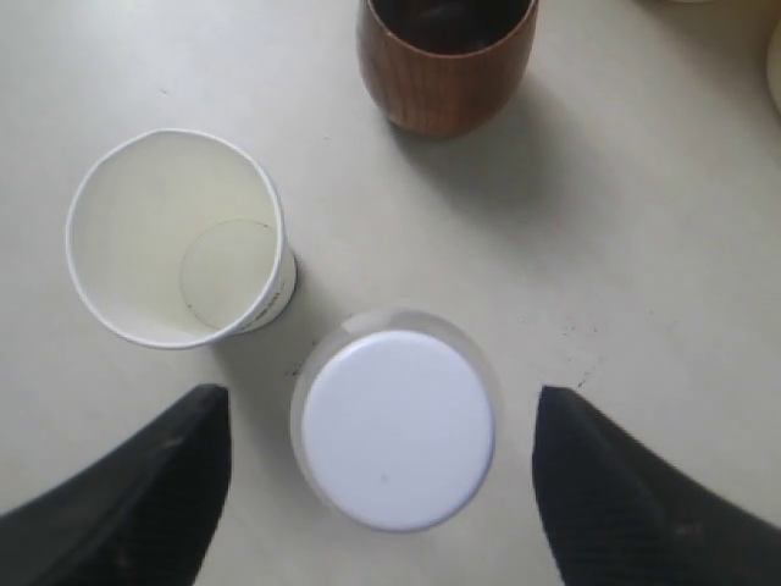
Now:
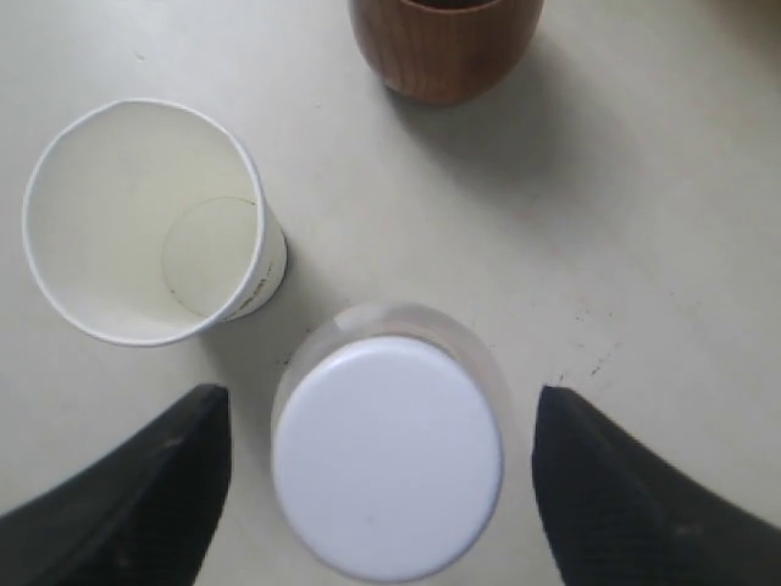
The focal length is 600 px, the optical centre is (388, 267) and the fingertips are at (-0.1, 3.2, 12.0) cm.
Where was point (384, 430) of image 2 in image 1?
[394, 405]
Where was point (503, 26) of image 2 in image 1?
[495, 70]
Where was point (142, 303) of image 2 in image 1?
[163, 314]
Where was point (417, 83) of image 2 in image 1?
[418, 119]
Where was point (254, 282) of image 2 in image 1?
[271, 294]
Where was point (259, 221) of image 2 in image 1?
[278, 238]
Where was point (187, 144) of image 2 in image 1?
[213, 170]
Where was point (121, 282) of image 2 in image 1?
[145, 294]
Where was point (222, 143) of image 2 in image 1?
[246, 170]
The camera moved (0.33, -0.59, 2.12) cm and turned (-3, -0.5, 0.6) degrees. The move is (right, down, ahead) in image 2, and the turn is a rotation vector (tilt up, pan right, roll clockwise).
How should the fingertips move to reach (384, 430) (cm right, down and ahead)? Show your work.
Same point in image 1: (394, 405)
Lens distortion: small
With the camera's turn undone = (394, 405) rotated by (3, 0.5, -0.6) degrees = (400, 372)
Shift in y = 372 - 430 = -58 px
Pixels from centre = 372 - 267 = 105 px
Depth = (focal length × move down - pixels from centre × move ahead) / shift = (600 × (-0.59) - 105 × 2.12) / (-58) = (-354 - 222.6) / (-58) = -576.6 / (-58) = 9.9 cm
Right of the camera = (x - centre x) × depth / focal length = (384 - 388) × 9.9 / 600 = -0.1 cm
Down from the camera = (y - centre y) × depth / focal length = (430 - 267) × 9.9 / 600 = 2.7 cm
Offset = (right, down, depth) - fingertips = (-0.1, 2.7, 9.9) - (-0.1, 3.2, 12.0) = (0.0, -0.5, -2.1) cm
Would closing now pinch that exact spot? maybe
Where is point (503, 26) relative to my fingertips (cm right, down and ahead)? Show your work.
Same point in image 1: (495, 70)
Lens distortion: small
With the camera's turn undone = (495, 70) rotated by (3, 0.5, -0.6) degrees = (500, 33)
Shift in y = 33 - 26 = 7 px, too small to triangulate
Depth by eye ≈ 20.7 cm
Right of the camera = (x - centre x) × depth / focal length = (503 - 388) × 20.7 / 600 = 4.0 cm
Down from the camera = (y - centre y) × depth / focal length = (26 - 267) × 20.7 / 600 = -8.3 cm
Offset = (right, down, depth) - fingertips = (4.0, -8.3, 20.7) - (-0.1, 3.2, 12.0) = (4.1, -11.5, 8.7) cm
Would closing now pinch that exact spot? no
